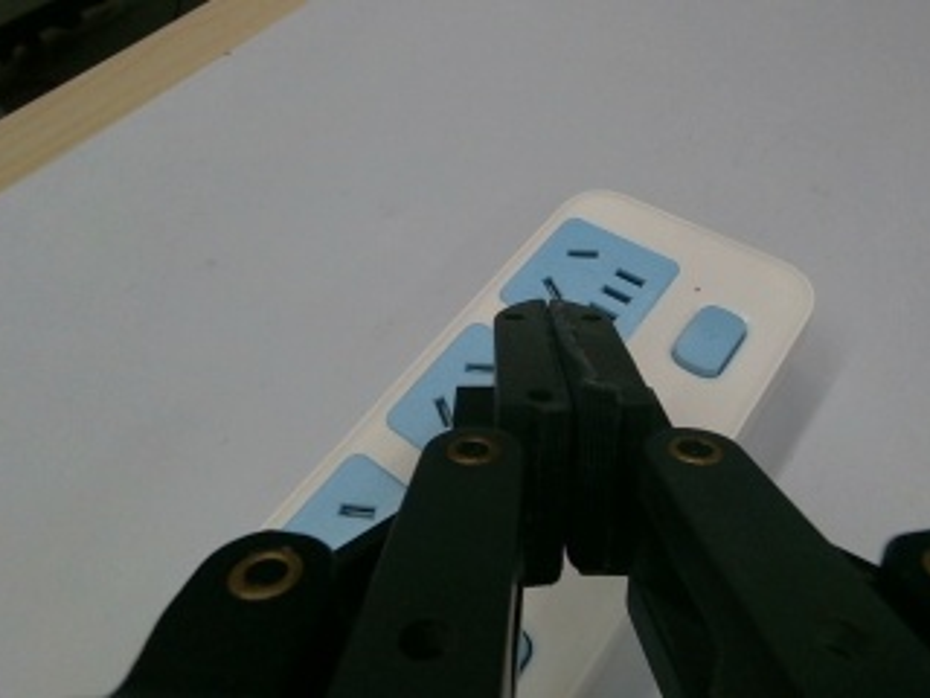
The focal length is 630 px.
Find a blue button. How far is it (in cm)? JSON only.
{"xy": [710, 341], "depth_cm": 14.4}
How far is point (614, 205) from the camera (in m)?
0.175
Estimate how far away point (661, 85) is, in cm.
23.7
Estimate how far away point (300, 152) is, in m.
0.247
